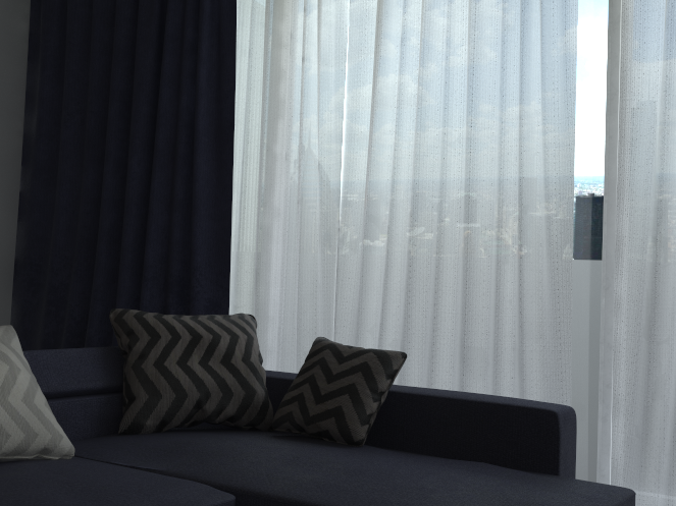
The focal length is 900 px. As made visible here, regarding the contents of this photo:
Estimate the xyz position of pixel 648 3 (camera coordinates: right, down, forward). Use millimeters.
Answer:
(1182, -950, 3374)

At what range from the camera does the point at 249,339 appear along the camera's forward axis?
3486mm

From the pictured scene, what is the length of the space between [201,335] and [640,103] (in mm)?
1872

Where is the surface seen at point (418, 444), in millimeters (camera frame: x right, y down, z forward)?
(280, 664, 3143)

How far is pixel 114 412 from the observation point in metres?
3.25

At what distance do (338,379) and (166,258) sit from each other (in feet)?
5.77

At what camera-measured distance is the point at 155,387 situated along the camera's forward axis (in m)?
3.21

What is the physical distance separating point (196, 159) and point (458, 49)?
4.76ft

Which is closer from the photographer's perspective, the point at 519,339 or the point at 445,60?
the point at 519,339

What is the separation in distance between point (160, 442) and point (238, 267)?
5.15ft

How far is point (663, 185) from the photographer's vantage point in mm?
3257

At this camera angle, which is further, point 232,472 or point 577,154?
point 577,154

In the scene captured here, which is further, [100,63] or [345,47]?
[100,63]

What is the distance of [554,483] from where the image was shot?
106 inches

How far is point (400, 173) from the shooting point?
3998 mm

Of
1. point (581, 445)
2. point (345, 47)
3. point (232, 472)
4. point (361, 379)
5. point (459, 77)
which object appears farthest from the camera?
point (345, 47)

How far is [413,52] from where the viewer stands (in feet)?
13.2

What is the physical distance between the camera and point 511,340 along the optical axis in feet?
12.1

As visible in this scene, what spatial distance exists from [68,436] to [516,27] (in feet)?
7.80

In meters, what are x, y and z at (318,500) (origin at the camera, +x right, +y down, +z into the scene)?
(-0.05, 0.65, 2.39)

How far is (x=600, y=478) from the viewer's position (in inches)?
139

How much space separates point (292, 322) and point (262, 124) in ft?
3.18

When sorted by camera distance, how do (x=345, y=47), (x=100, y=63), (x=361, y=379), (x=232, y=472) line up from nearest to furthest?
(x=232, y=472)
(x=361, y=379)
(x=345, y=47)
(x=100, y=63)
